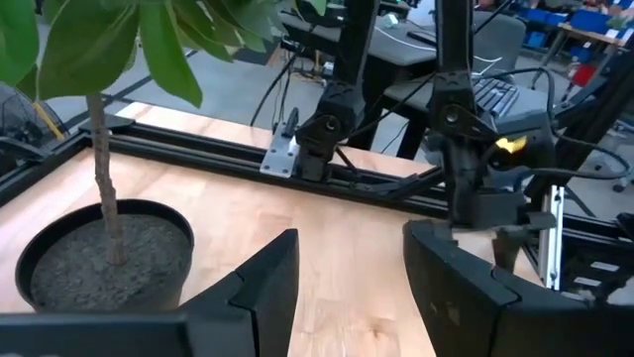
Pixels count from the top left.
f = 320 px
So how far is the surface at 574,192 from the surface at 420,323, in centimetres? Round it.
approx 298 cm
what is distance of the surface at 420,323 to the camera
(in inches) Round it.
Depth: 14 in.
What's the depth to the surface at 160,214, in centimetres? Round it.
31 cm, roughly.
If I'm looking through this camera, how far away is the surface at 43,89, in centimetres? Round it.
Approximately 11 cm.
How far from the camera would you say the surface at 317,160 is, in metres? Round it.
Estimated at 0.51 m.
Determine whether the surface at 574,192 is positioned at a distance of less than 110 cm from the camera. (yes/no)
no
